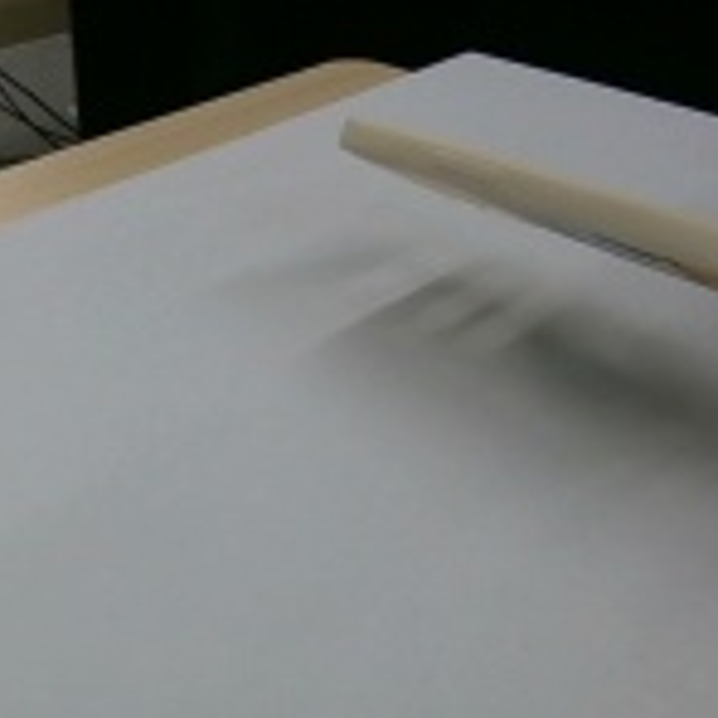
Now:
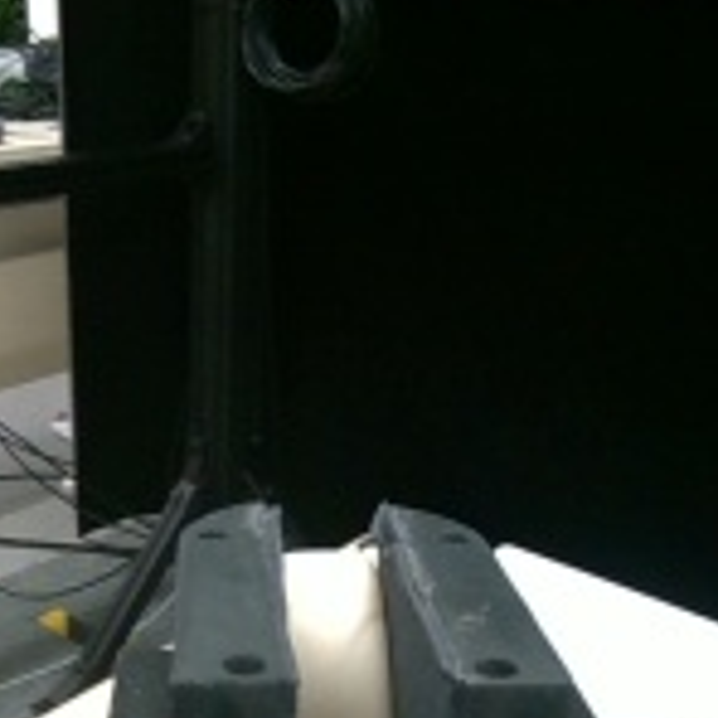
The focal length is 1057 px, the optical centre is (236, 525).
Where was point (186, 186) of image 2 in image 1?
out of view
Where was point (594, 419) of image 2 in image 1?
[616, 29]
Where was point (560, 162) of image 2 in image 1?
out of view
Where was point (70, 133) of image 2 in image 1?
out of view
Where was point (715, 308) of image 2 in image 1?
out of view
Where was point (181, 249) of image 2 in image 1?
out of view
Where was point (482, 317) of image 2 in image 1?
out of view
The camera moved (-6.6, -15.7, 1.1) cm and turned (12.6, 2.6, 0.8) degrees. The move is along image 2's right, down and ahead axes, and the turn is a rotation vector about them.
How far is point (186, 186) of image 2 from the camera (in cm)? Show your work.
Same point in image 1: out of view, so can't triangulate
Depth ≈ 142.8 cm
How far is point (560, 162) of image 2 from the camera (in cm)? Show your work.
Same point in image 1: out of view, so can't triangulate
Depth ≈ 115.0 cm
